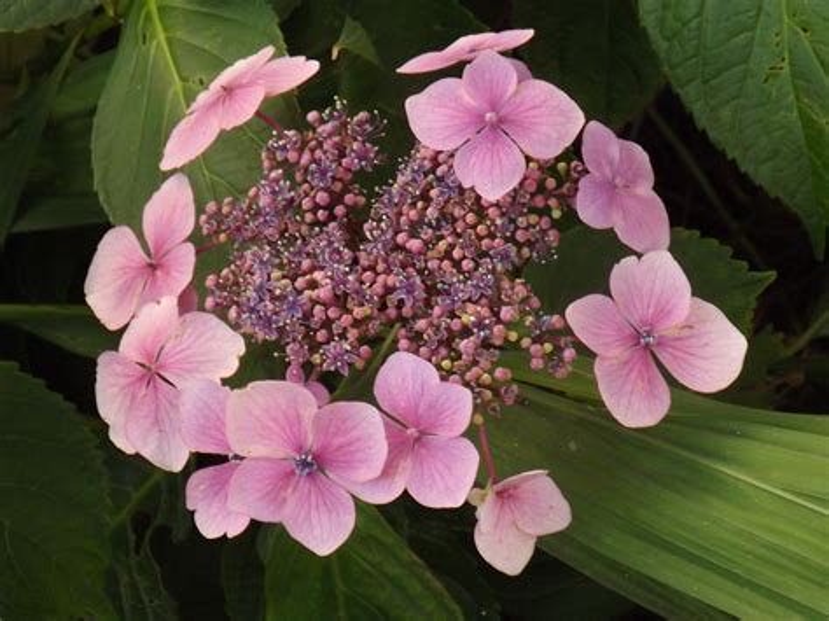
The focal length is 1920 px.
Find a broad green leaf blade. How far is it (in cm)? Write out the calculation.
Location: (684, 247)
Opposite edges: (530, 265), (773, 279)
Size in pixels = sqrt((773 - 530)**2 + (279 - 265)**2) = 243 px
Real size ~ 5.3 cm
Distance from the camera = focal length * real size / size in pixels = 1920 * 5.3 / 243 = 41.9 cm
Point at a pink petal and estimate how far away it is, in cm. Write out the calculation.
Location: (116, 277)
Opposite edges: (109, 327), (125, 226)
Size in pixels = sqrt((125 - 109)**2 + (327 - 226)**2) = 102 px
Real size ~ 2.0 cm
Distance from the camera = focal length * real size / size in pixels = 1920 * 2.0 / 102 = 37.6 cm
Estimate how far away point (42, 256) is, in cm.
50.3
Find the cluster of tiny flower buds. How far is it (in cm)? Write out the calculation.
Location: (390, 259)
Opposite edges: (202, 217), (562, 319)
Size in pixels = sqrt((562 - 202)**2 + (319 - 217)**2) = 374 px
Real size ~ 6.7 cm
Distance from the camera = focal length * real size / size in pixels = 1920 * 6.7 / 374 = 34.4 cm
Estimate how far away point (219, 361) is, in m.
0.345
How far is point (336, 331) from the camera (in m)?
0.343
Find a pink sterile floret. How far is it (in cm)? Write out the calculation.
Location: (656, 331)
Opposite edges: (586, 296), (721, 389)
Size in pixels = sqrt((721 - 586)**2 + (389 - 296)**2) = 164 px
Real size ~ 2.8 cm
Distance from the camera = focal length * real size / size in pixels = 1920 * 2.8 / 164 = 32.8 cm
